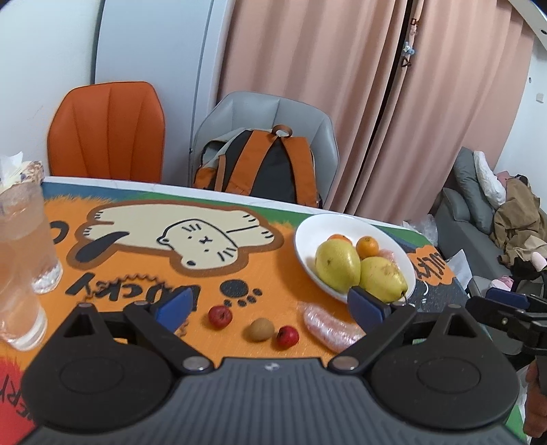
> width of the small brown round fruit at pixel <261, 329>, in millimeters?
30
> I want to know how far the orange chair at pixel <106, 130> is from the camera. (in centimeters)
77.9
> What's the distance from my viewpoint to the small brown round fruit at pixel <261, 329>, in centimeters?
25.7
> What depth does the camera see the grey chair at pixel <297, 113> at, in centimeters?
80.7
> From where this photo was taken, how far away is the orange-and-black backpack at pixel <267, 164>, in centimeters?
72.1
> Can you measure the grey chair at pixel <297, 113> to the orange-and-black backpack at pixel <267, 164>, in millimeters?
249
